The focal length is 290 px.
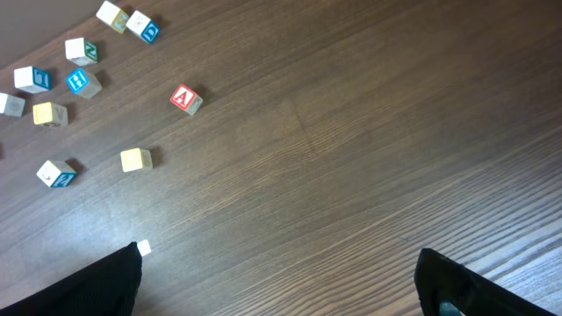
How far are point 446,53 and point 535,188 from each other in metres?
0.227

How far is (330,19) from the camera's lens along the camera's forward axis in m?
0.441

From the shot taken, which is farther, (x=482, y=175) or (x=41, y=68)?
(x=41, y=68)

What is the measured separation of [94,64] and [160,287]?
0.372m

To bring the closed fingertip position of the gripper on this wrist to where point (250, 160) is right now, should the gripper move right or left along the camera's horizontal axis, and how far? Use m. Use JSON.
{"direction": "left", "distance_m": 0.041}

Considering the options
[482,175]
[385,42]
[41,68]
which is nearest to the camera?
[482,175]

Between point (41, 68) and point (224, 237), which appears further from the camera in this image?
point (41, 68)

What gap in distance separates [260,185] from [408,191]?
213mm

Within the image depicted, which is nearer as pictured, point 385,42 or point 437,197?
point 437,197

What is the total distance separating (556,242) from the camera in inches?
15.02

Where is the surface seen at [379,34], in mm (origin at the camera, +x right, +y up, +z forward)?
(155, 187, 432)

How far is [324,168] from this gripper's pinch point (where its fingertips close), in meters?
0.330

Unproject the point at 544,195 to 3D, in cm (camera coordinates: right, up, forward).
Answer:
(36.7, -5.2, 38.8)

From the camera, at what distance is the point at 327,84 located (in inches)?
16.96

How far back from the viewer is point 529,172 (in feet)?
1.290

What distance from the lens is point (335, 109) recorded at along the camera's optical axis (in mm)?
426

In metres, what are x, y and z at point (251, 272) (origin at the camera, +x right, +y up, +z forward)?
(-0.039, -0.167, 0.410)

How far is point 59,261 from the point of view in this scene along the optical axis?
1.429ft

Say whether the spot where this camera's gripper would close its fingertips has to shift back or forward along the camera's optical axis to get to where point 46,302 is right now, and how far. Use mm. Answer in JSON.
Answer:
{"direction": "back", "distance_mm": 35}

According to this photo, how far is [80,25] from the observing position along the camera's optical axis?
0.475 metres

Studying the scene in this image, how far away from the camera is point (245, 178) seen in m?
0.426

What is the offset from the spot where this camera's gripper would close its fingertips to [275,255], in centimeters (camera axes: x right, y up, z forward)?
(-0.4, -10.7, 31.5)

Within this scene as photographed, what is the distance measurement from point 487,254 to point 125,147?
0.552 meters

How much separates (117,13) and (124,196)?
28.5 centimetres

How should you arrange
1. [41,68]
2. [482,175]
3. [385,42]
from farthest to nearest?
[41,68] → [385,42] → [482,175]

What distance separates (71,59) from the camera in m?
0.442

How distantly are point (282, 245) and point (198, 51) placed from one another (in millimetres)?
328
